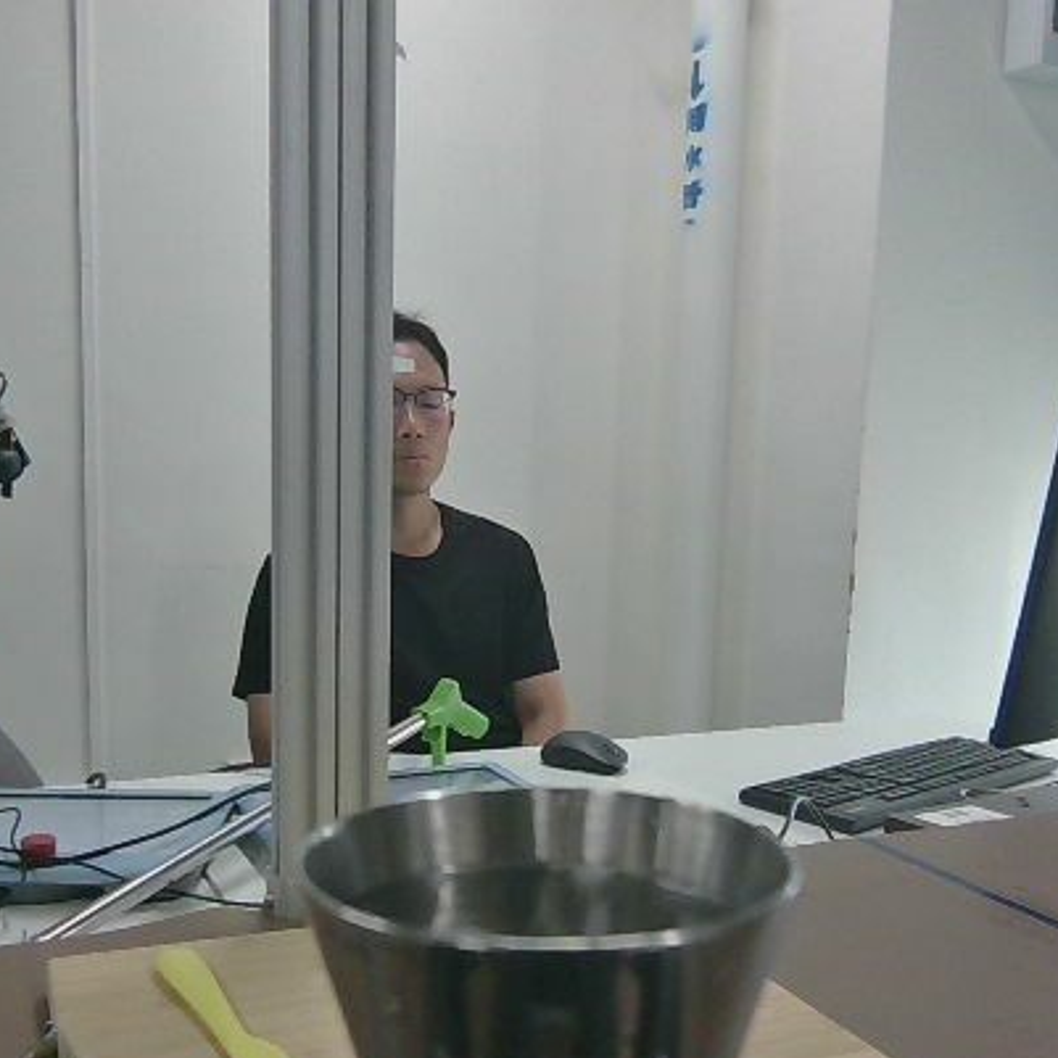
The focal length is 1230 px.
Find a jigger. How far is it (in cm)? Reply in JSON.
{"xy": [547, 956], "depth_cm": 9.9}
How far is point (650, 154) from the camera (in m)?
2.905
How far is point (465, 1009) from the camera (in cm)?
10.2
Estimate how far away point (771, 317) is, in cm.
258.6
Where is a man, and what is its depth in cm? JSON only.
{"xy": [470, 608], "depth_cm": 184.8}
